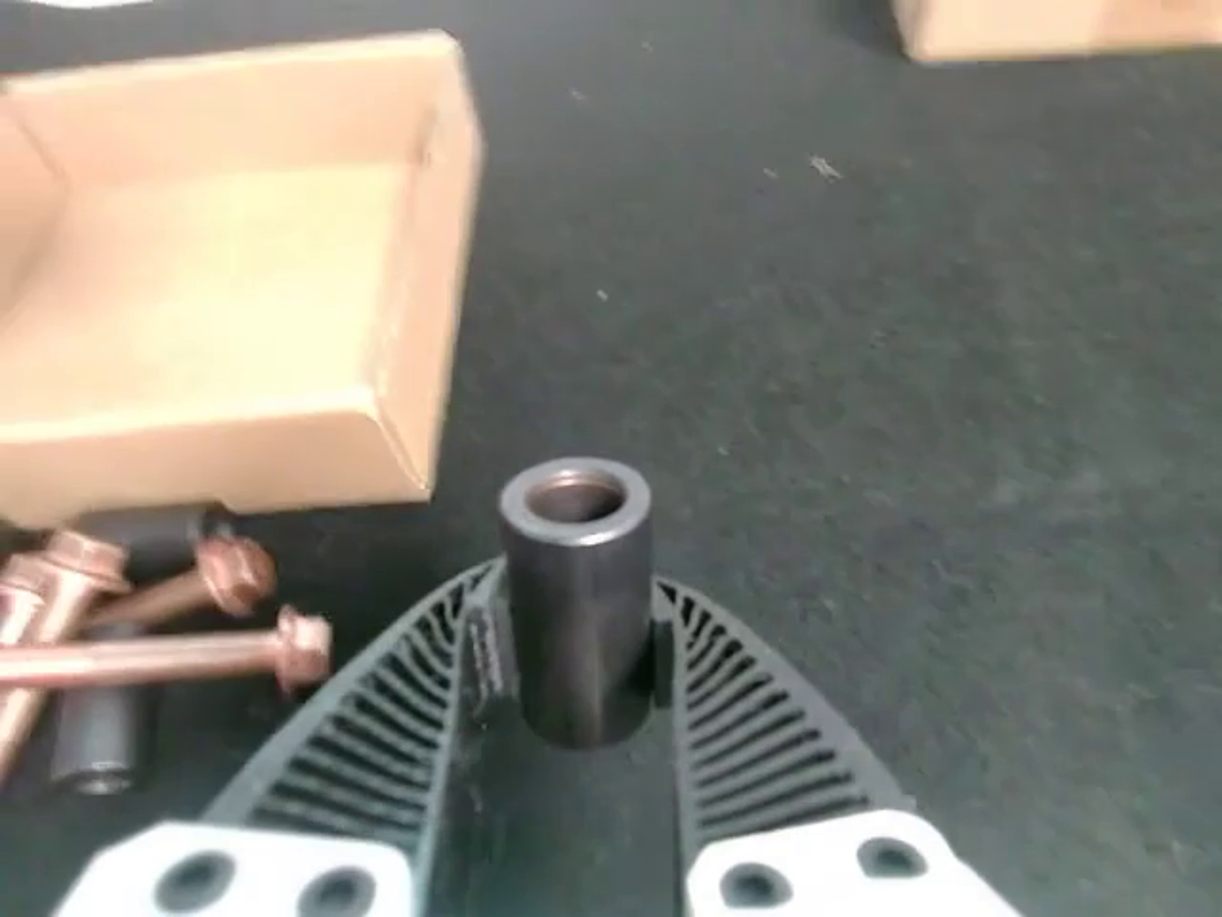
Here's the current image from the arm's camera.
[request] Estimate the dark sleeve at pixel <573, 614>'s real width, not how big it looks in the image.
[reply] Looks like 2.0 cm.
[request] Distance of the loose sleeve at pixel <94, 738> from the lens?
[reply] 18.3 cm from the camera.
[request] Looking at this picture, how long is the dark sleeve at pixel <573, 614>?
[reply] Estimated 4.5 cm.
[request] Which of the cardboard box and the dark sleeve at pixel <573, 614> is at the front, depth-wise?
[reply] The closer one is the dark sleeve.
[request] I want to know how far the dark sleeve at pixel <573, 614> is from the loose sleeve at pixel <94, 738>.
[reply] Best guess: 13.0 cm.
